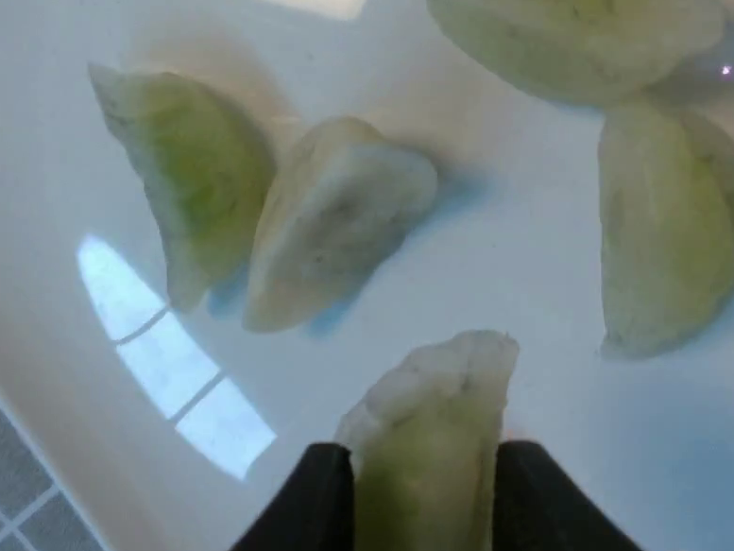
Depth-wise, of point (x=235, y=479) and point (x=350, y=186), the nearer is point (x=350, y=186).
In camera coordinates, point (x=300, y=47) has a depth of 0.202 m.
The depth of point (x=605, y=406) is 0.192 m.
